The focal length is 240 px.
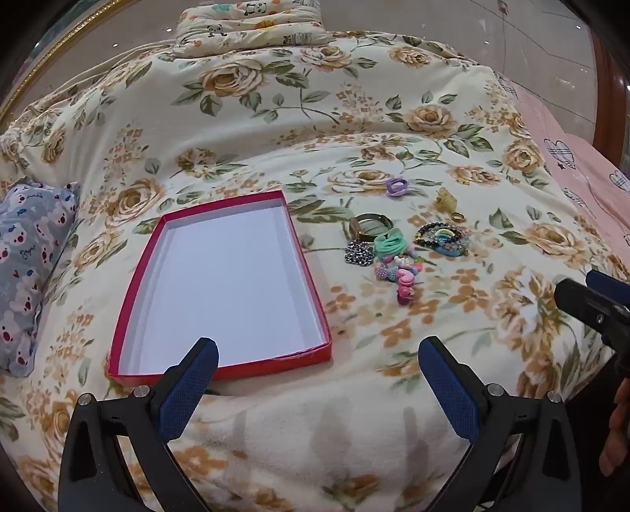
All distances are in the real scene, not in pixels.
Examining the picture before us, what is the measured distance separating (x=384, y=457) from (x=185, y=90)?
740 mm

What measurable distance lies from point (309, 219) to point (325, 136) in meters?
0.35

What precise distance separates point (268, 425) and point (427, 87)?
89.5 centimetres

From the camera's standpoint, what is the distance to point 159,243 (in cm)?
31.9

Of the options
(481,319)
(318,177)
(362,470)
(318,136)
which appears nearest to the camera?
(362,470)

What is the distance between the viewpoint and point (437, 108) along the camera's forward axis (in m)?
0.57

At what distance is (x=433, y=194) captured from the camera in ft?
1.26

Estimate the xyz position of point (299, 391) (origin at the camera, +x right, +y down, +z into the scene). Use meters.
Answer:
(-0.014, 0.083, 0.152)

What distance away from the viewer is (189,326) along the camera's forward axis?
0.733 feet

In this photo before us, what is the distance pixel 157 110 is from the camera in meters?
0.40

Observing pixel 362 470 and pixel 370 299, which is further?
pixel 370 299

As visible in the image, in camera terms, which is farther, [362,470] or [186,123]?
[186,123]

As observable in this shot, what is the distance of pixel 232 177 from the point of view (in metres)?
0.50

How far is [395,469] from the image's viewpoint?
11.4cm

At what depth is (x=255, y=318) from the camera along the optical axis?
23.3 centimetres

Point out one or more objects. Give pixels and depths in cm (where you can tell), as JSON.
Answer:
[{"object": "empty red box", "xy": [130, 299], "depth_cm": 21.9}, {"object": "gold bangle", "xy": [369, 222]}, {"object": "yellow clip", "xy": [444, 200], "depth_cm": 34.0}, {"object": "floral blanket", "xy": [275, 118], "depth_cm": 52.1}, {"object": "purple clip", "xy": [395, 187], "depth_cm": 37.7}, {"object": "folded panda quilt", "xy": [251, 27]}]

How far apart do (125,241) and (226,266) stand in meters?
0.31

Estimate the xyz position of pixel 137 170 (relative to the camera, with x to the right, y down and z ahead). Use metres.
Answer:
(-0.456, -0.250, 0.442)
